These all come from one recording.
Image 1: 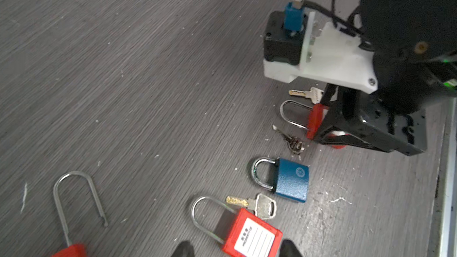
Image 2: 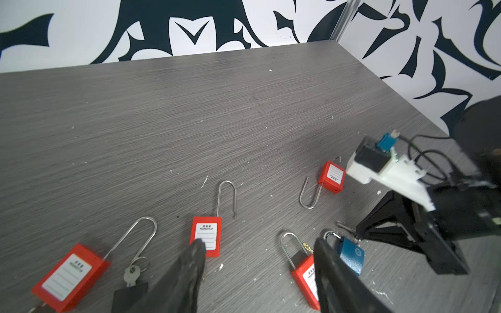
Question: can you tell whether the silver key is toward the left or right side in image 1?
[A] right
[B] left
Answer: [A]

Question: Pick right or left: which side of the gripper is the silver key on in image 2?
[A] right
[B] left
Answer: [B]

